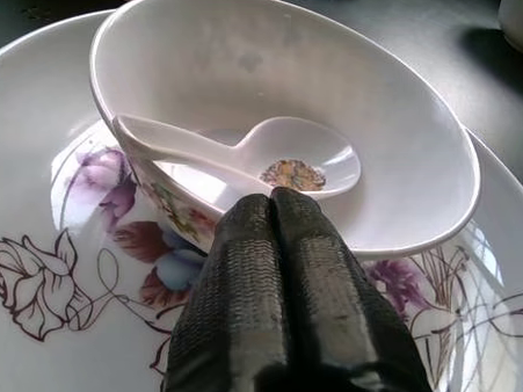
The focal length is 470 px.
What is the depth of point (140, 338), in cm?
13.9
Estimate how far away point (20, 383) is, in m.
0.111
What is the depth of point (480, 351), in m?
0.154
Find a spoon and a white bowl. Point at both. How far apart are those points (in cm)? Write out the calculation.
Spoon: at (281, 140), depth: about 19.9 cm
White bowl: at (209, 62), depth: about 19.6 cm
Difference in the image plane: about 4.4 cm
Depth difference = 19.9 - 19.6 = 0.3 cm
Total distance = sqrt(difference in the image plane^2 + depth difference^2) = sqrt(4.4^2 + 0.3^2) = 4.4 cm
